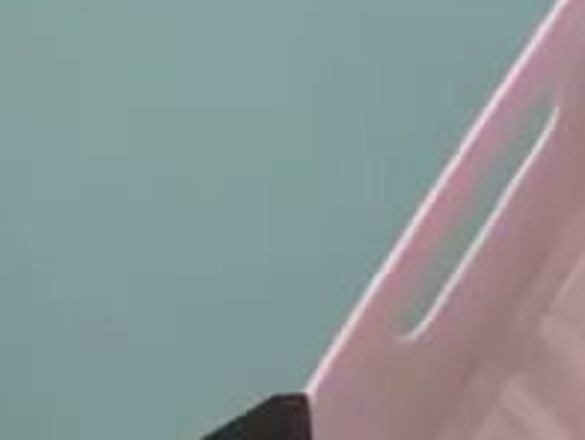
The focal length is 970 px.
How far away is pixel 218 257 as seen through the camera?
0.264m

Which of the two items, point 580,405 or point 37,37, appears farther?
point 37,37

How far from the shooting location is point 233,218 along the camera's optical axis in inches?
10.49

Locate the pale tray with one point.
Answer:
(491, 173)

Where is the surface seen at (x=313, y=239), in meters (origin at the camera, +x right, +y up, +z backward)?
(0.006, -0.005, -0.258)

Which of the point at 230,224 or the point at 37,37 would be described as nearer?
the point at 230,224

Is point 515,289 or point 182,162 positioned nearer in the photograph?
point 515,289

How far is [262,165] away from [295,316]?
0.146ft

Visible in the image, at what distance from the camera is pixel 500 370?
22.9cm

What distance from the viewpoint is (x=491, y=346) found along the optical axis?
22.8cm

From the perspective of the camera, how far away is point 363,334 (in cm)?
16.5

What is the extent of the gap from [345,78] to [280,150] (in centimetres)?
2.7

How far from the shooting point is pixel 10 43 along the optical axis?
306 millimetres

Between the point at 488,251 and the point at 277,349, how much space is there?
0.075 m

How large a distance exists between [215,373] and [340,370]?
9.5 cm

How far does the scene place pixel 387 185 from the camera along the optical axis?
0.844 ft

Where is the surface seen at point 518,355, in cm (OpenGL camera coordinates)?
(5.5, -3.3, -22.9)

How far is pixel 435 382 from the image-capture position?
205 mm
